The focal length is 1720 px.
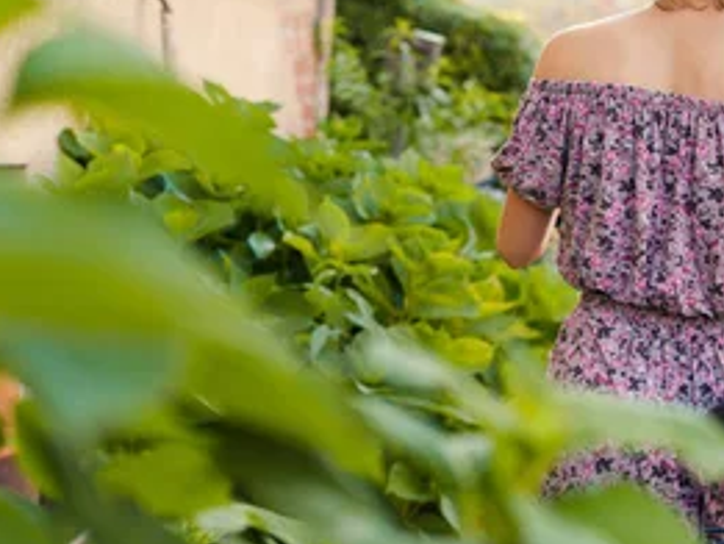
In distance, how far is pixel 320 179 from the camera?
3490mm

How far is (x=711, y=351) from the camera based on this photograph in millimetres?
2716

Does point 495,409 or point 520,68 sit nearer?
point 495,409

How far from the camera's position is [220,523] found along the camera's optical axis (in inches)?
33.4

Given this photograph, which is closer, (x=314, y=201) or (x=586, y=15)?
(x=314, y=201)

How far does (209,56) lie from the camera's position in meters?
4.80

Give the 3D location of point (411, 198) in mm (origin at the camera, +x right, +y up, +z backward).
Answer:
(93, 136, -3186)

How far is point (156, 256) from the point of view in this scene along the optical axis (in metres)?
0.30

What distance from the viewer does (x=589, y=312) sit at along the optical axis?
2.81 metres

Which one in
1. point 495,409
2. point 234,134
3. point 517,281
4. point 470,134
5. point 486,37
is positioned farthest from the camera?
point 486,37

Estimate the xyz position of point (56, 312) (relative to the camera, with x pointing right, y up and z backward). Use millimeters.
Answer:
(-50, -7, -286)

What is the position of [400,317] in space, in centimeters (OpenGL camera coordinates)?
(6, -7, -277)

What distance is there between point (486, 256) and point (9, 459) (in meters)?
1.09

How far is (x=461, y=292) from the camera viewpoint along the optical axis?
280 cm

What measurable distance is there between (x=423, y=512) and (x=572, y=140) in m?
0.81

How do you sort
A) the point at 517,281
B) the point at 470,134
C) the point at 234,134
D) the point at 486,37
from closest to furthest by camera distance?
the point at 234,134 < the point at 517,281 < the point at 470,134 < the point at 486,37

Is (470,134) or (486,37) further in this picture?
(486,37)

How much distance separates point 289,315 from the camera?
8.09ft

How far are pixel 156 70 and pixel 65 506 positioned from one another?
18 centimetres

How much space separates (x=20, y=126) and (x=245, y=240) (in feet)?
1.49

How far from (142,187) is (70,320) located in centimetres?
275

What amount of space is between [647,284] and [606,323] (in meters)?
0.10

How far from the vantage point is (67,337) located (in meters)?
0.35
